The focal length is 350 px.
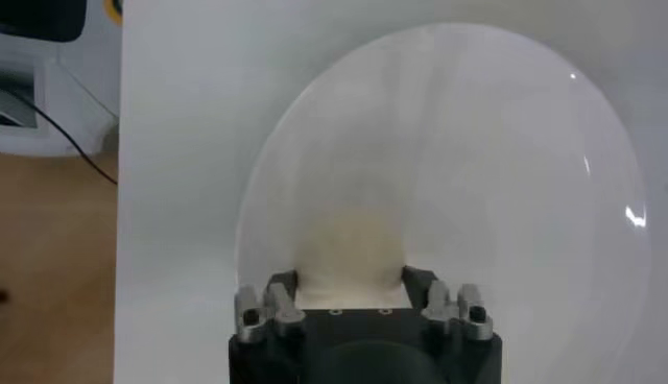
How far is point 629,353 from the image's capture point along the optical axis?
0.30 meters

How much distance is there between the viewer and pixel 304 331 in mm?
149

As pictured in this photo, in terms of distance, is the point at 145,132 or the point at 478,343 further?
the point at 145,132

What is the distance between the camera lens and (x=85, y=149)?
2.402 ft

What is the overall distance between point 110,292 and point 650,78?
3.786 ft

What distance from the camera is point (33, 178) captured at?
882 millimetres

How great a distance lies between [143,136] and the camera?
0.22 meters

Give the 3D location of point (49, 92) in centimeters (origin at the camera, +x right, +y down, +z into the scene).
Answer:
(-57.2, -21.1, 67.7)

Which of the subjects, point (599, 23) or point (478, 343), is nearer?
point (478, 343)

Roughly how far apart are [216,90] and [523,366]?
1.000 feet

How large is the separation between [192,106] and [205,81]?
19mm

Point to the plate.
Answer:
[501, 158]

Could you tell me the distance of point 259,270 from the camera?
0.22 meters

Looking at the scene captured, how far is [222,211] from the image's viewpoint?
233 millimetres

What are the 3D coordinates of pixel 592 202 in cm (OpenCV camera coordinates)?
(19.7, 0.4, 26.2)

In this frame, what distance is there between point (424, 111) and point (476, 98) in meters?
0.04

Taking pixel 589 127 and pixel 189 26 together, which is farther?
pixel 589 127

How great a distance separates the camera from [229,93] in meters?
0.23
